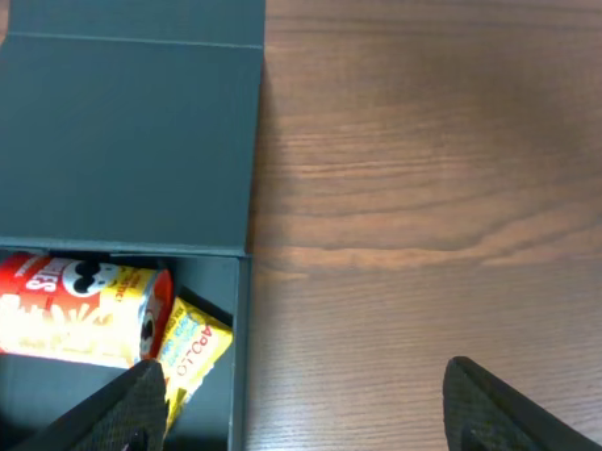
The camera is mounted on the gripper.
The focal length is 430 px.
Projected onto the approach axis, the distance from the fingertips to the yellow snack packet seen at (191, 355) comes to 169 millimetres.
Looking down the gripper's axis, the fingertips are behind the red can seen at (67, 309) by 143 millimetres.
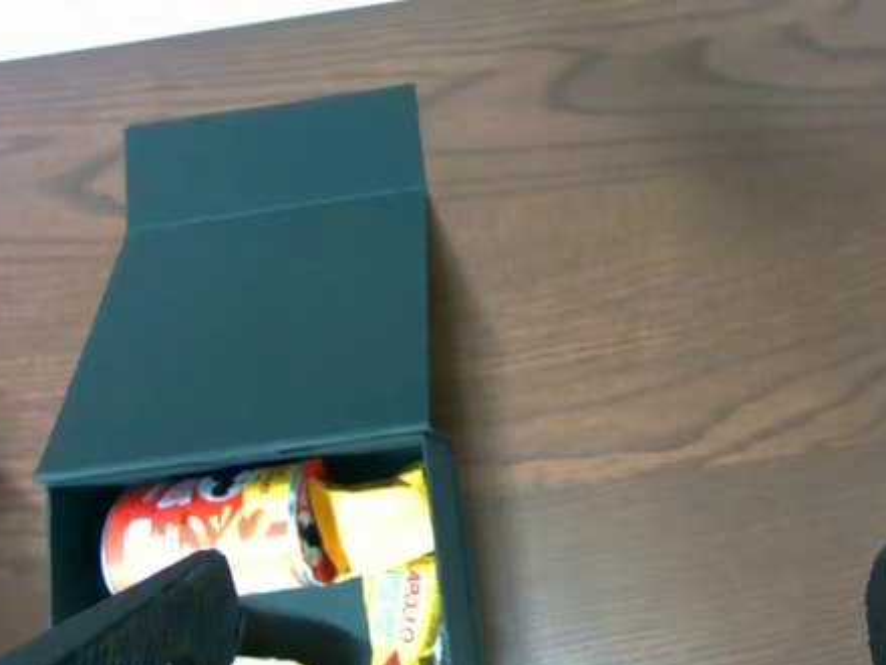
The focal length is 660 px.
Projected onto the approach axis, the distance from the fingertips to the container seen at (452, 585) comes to 190 millimetres.
